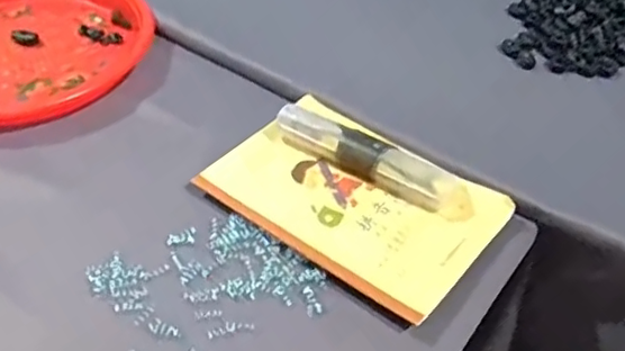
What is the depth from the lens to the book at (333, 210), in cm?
51.0
